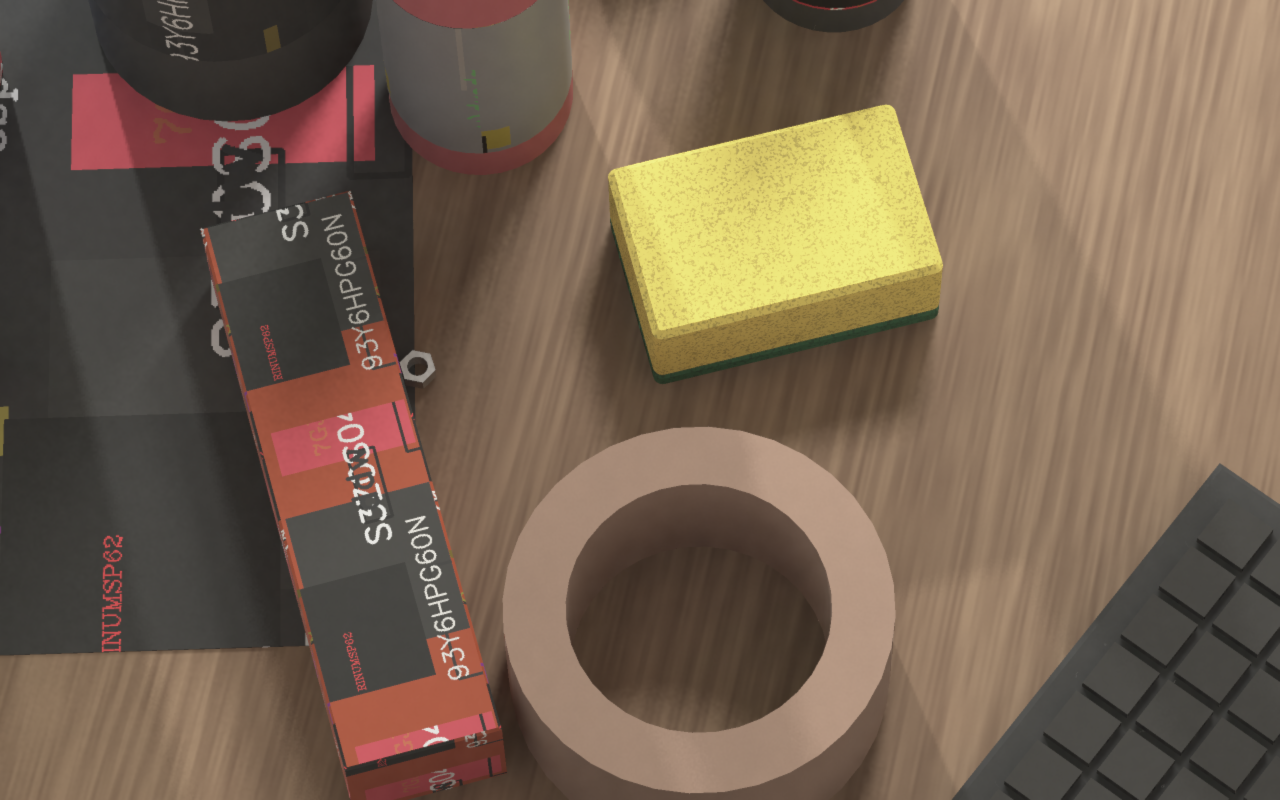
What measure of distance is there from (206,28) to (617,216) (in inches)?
5.29

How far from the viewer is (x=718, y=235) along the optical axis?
1485 mm

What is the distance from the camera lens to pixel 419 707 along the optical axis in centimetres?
142.3

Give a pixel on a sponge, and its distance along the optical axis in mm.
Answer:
(775,244), 1484 mm

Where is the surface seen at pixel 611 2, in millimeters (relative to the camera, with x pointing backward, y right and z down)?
(-1558, -9, -124)

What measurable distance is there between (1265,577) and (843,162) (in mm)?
176

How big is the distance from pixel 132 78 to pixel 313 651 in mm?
212

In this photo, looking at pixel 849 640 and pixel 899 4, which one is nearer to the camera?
pixel 849 640

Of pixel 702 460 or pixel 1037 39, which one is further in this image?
pixel 1037 39

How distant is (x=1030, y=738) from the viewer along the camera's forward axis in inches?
56.82

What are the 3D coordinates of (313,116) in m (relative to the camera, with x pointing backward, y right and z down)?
(-1.543, -0.101, -0.087)

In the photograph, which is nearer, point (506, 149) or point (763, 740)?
point (763, 740)

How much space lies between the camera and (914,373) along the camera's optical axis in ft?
4.939

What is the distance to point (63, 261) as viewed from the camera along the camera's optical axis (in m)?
1.524

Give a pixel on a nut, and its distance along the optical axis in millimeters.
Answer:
[414,360], 1506 millimeters

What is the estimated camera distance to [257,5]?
147.9 cm

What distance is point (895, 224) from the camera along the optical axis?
1486 mm

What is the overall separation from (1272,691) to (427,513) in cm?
24.9

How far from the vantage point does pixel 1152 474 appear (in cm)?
149.1
